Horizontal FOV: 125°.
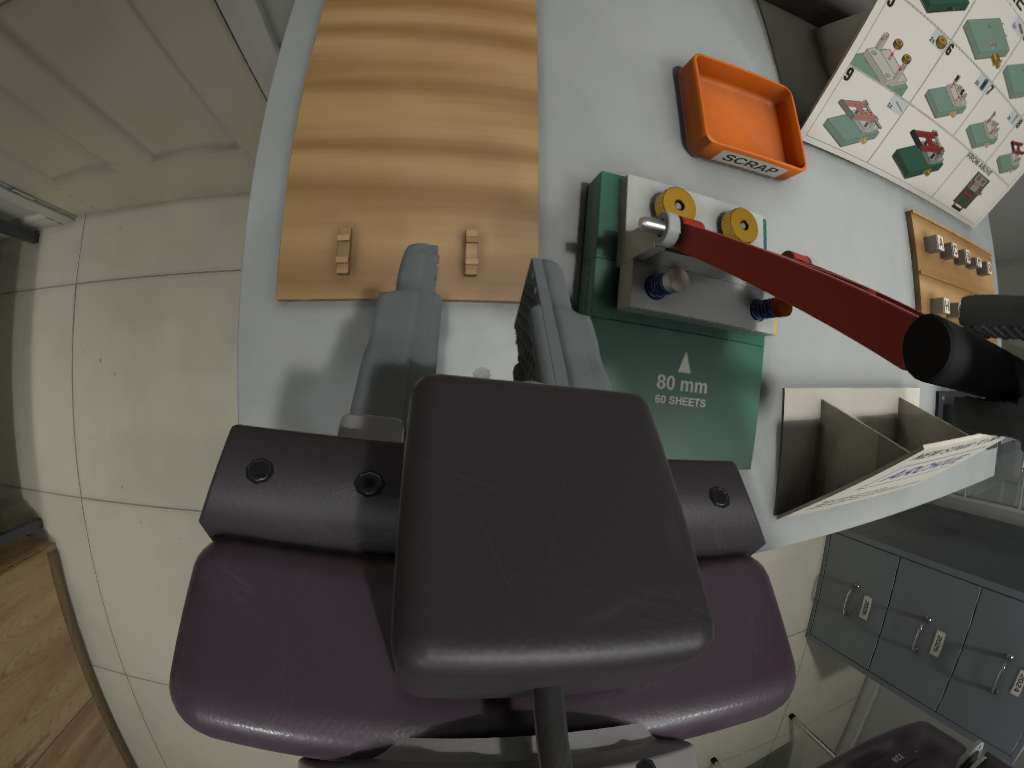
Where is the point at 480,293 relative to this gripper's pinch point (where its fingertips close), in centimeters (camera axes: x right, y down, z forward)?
(-0.9, -2.4, 13.6)

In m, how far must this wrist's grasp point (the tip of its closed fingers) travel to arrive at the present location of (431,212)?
0.15

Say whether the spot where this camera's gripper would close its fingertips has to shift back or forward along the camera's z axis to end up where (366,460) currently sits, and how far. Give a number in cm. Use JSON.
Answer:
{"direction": "back", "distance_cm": 8.4}

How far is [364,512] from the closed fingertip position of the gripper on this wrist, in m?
0.10

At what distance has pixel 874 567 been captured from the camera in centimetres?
110.5

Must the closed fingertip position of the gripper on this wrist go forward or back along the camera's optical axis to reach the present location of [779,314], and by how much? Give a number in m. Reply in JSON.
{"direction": "forward", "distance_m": 0.097}

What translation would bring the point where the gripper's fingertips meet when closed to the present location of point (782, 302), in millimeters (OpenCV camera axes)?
(175, -16, 94)

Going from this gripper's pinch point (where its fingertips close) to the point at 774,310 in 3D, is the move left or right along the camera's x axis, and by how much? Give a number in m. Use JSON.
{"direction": "right", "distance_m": 0.172}

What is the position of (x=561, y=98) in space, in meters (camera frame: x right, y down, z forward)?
(0.037, -0.214, 0.305)

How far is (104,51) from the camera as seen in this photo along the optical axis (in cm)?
35.1

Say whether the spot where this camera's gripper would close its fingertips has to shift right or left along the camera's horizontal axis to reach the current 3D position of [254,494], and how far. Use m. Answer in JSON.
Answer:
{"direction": "left", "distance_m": 0.027}

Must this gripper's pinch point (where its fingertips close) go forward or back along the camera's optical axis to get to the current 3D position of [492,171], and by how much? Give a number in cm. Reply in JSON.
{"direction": "forward", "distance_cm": 13.5}

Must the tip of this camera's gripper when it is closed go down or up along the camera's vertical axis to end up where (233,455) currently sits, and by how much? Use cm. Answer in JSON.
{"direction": "down", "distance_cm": 4.4}

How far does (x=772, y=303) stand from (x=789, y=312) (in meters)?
0.01

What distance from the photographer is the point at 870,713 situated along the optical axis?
138.4cm

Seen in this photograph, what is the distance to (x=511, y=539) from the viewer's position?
42mm

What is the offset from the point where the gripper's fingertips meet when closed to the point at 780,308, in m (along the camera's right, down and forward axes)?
(0.174, -0.013, 0.094)

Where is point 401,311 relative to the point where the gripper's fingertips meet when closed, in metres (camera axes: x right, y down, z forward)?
(-0.016, 0.015, -0.042)
